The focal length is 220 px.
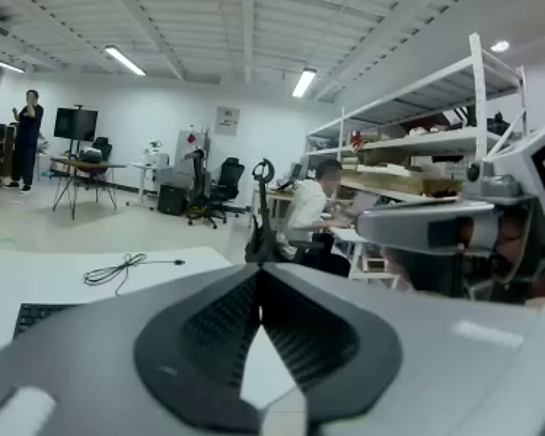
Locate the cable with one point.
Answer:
(127, 267)

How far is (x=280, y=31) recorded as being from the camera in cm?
216.8

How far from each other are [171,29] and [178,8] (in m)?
0.62

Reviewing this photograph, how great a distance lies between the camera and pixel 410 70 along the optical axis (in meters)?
2.08

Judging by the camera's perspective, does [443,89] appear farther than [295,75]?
No

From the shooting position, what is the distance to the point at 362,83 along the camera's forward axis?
3208 millimetres

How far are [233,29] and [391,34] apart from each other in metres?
2.02

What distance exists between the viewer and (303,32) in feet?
7.09

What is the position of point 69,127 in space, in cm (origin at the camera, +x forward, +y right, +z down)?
(337.4, -443.2, -170.0)

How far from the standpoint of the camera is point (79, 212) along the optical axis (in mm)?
2437

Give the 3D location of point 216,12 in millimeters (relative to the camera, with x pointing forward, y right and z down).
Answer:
(1837, -646, -2419)

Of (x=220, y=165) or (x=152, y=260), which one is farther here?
(x=220, y=165)

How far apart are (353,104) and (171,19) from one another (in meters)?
3.39

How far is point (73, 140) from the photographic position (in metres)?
3.56

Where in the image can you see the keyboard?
[41, 312]

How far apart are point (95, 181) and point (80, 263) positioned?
14.999ft

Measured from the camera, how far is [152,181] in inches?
165.76

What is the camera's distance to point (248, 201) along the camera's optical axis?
4.37 m

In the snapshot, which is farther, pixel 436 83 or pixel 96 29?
pixel 96 29
